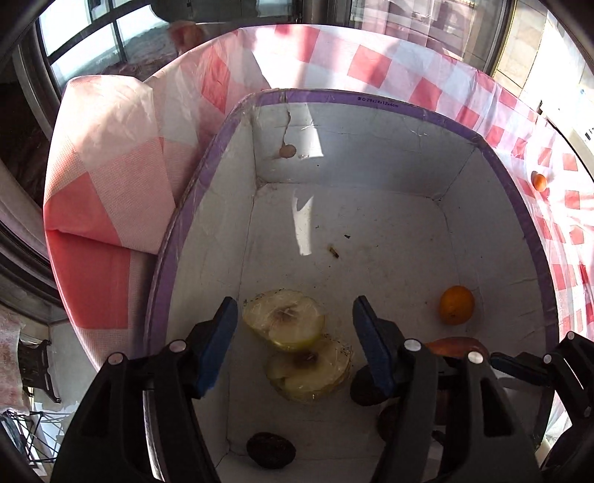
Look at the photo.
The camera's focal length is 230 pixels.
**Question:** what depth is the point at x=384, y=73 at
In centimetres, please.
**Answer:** Approximately 24.9 centimetres.

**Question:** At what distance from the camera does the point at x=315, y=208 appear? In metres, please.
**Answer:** Approximately 0.250 metres.

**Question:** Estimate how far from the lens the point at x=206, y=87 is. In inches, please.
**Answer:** Approximately 5.9 inches.

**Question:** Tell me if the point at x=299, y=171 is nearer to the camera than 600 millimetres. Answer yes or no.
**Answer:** Yes.

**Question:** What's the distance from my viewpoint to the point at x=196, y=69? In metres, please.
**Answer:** Approximately 0.124 metres.

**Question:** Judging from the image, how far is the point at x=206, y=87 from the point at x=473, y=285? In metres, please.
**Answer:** Approximately 0.323 metres.

